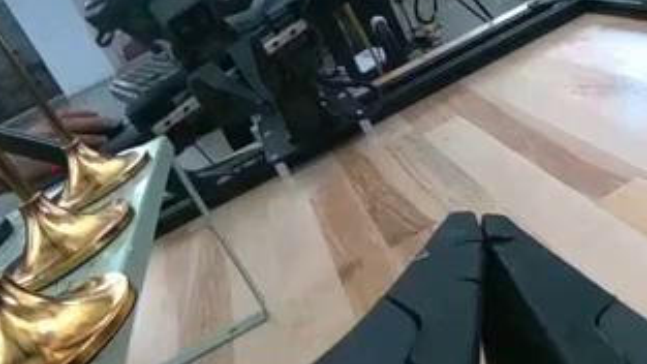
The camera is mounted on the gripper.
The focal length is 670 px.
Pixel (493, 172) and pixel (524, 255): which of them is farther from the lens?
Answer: Pixel (493, 172).
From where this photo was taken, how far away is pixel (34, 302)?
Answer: ~0.228 m.
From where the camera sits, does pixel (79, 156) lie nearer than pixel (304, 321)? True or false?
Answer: True.
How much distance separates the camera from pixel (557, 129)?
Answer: ~0.546 m.
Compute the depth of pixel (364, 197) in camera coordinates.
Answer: ~0.611 m.
